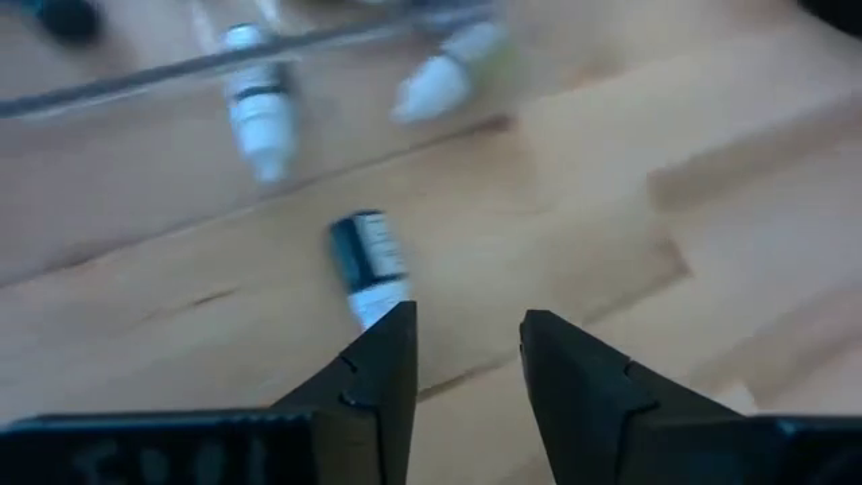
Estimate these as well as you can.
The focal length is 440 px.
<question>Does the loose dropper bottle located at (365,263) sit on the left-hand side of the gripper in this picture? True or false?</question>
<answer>True.</answer>
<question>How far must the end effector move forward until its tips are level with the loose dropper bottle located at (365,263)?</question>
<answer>Still 26 millimeters.</answer>
